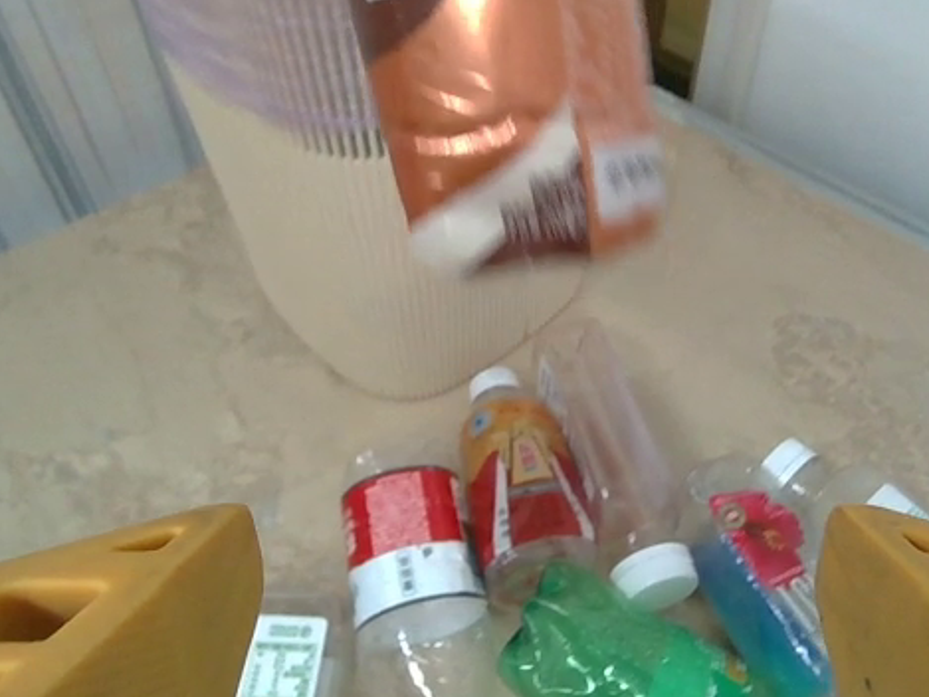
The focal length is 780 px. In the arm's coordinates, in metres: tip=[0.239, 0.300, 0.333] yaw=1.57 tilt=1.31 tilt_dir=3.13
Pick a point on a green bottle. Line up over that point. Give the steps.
Green bottle: pixel (599, 662)
Spot straight below the gripper: below the image
Offset right in the image ≈ 0.031 m
Offset up in the image ≈ 0.087 m
Image right, in the arm's axes = (cos(yaw), sin(yaw)) = (cos(1.57), sin(1.57)) = (0.001, 1.000)
Image up, in the arm's axes = (-sin(yaw), cos(yaw)) = (-1.000, 0.001)
Move = offset right * image right + offset up * image up = 0.031 * (0.001, 1.000) + 0.087 * (-1.000, 0.001) = (-0.087, 0.031) m
Goal = tip + move = (0.239, 0.300) + (-0.087, 0.031) = (0.152, 0.331) m
Length of the move = sqrt((-0.087)^2 + 0.031^2) = 0.092 m
Already lined up (within 0.02 m)? 0.092 >= 0.02, so no
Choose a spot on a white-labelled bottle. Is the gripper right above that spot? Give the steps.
White-labelled bottle: pixel (422, 620)
Spot straight below the gripper: below the image
Offset right in the image ≈ -0.047 m
Offset up in the image ≈ 0.104 m
Image right, in the arm's axes = (cos(yaw), sin(yaw)) = (cos(1.57), sin(1.57)) = (0.001, 1.000)
Image up, in the arm's axes = (-sin(yaw), cos(yaw)) = (-1.000, 0.001)
Move = offset right * image right + offset up * image up = -0.047 * (0.001, 1.000) + 0.104 * (-1.000, 0.001) = (-0.104, -0.047) m
Goal = tip + move = (0.239, 0.300) + (-0.104, -0.047) = (0.135, 0.253) m
Length of the move = sqrt((-0.104)^2 + (-0.047)^2) = 0.114 m
Lined up (within 0.02 m)? 0.114 >= 0.02, so no
